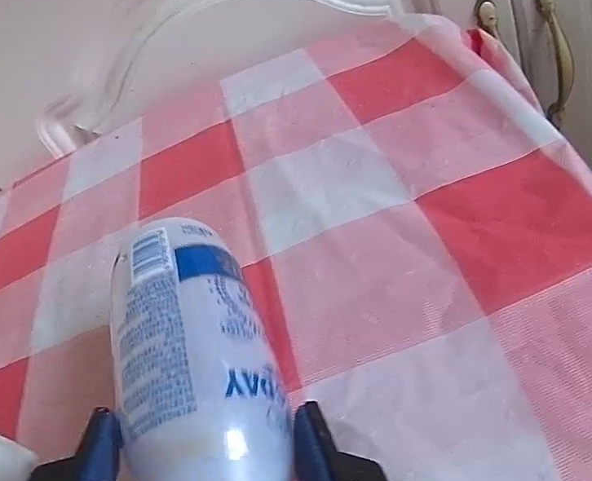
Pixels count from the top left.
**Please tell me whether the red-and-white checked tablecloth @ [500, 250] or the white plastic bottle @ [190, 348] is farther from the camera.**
the red-and-white checked tablecloth

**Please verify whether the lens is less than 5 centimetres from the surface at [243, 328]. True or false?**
false

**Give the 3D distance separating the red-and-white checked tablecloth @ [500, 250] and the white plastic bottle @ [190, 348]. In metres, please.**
0.098 metres

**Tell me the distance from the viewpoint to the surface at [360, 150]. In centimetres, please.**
20.3 centimetres

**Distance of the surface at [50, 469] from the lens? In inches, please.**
3.2 inches

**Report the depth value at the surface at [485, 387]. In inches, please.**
4.6 inches

